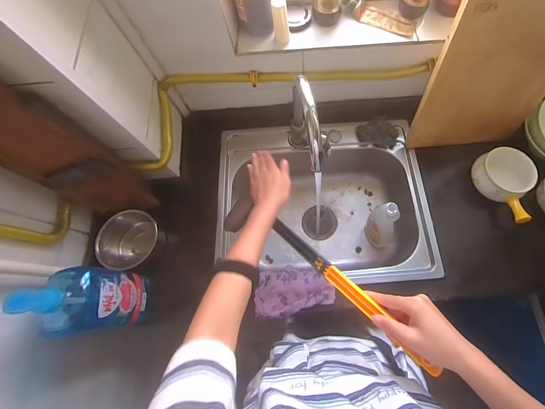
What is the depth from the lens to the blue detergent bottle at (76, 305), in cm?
52.3
